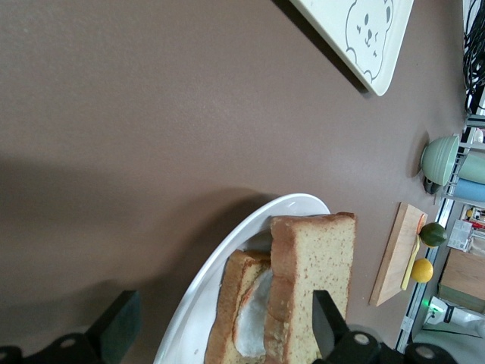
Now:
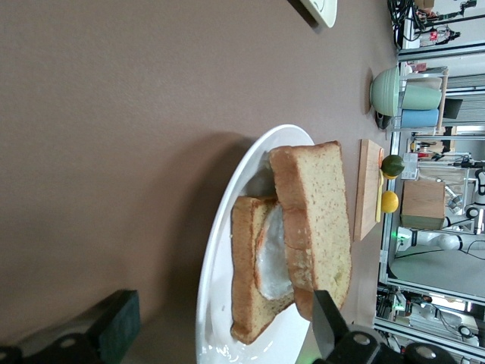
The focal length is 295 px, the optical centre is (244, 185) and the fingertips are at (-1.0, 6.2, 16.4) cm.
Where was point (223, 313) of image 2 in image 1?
[195, 356]
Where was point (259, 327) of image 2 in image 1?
out of view
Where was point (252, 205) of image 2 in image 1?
[245, 263]
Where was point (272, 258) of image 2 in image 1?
[254, 317]
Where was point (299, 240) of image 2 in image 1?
[280, 311]
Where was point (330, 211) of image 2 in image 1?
[325, 286]
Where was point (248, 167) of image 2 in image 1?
[250, 227]
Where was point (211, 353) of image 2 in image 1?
out of view
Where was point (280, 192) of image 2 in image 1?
[274, 259]
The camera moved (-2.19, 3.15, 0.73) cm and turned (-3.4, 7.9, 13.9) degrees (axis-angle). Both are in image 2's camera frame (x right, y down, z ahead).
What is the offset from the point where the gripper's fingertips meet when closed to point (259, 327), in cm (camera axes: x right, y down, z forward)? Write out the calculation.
Match in image 1: out of view, so can't triangulate
Estimated depth ~ 22.9 cm
Right of the camera = (x - centre x) * depth / focal length = (259 - 244) * 22.9 / 295 = 1.2 cm
Down from the camera = (y - centre y) * depth / focal length = (327 - 185) * 22.9 / 295 = 11.0 cm
Offset = (right, down, depth) - fingertips = (1.2, 11.0, 22.9) - (-1.0, 6.2, 16.4) = (2.2, 4.8, 6.5) cm
Between the fingers? no
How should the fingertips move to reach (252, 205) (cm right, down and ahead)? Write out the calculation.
Match in image 1: (245, 263)
Lens distortion: small
With the camera's turn undone = (245, 263) rotated by (3.4, -7.9, -13.9) degrees = (221, 247)
Disparity in y = 247 - 205 = 42 px
Pixels from centre = 247 - 185 = 62 px
Depth = (focal length * move down - pixels from centre * move ahead) / disparity = (295 * 3.15 - 62 * 0.73) / 42 = (929.25 - 45.26) / 42 = 883.99 / 42 = 21.0 cm
Right of the camera = (x - centre x) * depth / focal length = (252 - 244) * 21.0 / 295 = 0.6 cm
Down from the camera = (y - centre y) * depth / focal length = (205 - 185) * 21.0 / 295 = 1.4 cm
Offset = (right, down, depth) - fingertips = (0.6, 1.4, 21.0) - (-1.0, 6.2, 16.4) = (1.6, -4.8, 4.6) cm
Between the fingers? no
